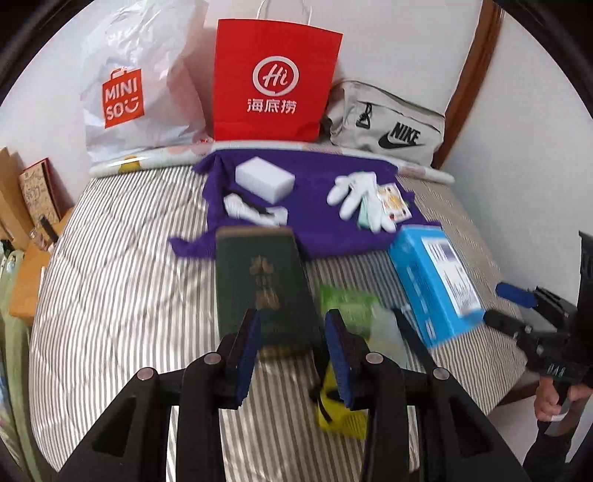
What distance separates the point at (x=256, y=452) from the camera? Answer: 0.151 m
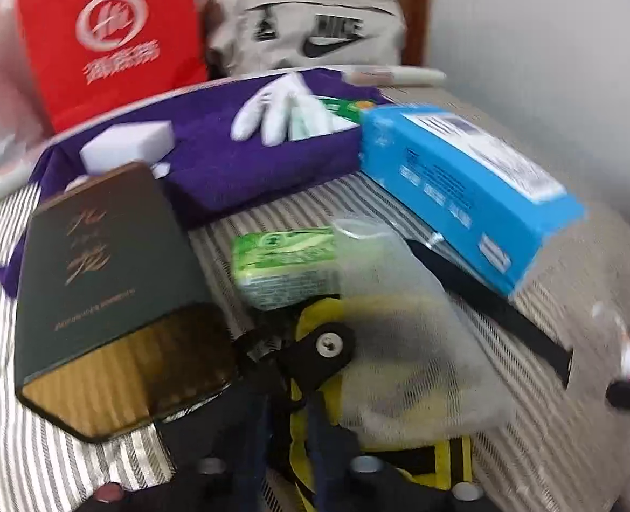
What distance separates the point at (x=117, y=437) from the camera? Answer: 0.112 m
